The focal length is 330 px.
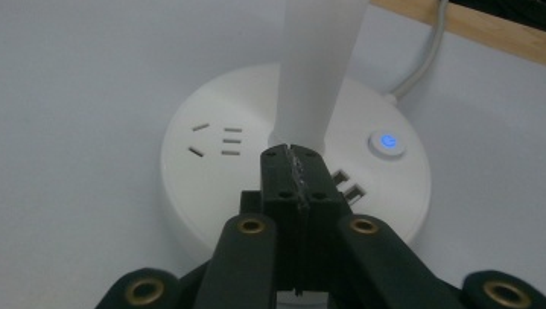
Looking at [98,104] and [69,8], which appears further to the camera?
[69,8]

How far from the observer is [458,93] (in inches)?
8.80

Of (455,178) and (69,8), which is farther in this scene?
(69,8)

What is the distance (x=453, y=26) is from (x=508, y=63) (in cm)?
7.8

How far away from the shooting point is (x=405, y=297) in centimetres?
5.2

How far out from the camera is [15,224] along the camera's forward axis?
13.9 centimetres

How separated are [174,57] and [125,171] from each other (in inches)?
3.69

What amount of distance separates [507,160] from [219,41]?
194mm

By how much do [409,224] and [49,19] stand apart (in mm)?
272

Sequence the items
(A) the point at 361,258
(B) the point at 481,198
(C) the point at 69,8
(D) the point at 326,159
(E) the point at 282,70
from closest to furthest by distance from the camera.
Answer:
(A) the point at 361,258, (E) the point at 282,70, (D) the point at 326,159, (B) the point at 481,198, (C) the point at 69,8

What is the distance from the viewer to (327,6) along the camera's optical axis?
0.086 metres

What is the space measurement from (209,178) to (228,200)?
0.012 m

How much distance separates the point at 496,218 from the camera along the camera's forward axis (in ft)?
0.549

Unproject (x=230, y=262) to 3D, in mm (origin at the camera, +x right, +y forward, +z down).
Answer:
(-8, 60, 20)

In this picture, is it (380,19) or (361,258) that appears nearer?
(361,258)

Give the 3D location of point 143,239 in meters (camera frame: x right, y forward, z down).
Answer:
(-0.057, 0.142, 0.037)

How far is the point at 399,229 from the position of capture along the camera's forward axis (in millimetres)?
125

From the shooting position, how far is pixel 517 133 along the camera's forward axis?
0.677 feet

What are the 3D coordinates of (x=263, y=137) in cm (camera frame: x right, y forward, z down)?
(-0.4, 14.5, -0.7)

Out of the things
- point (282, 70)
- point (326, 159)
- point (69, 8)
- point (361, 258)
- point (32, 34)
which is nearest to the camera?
point (361, 258)

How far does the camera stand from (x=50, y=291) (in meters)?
0.125

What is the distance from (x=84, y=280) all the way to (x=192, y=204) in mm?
57

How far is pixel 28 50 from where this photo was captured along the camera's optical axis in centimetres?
21.0
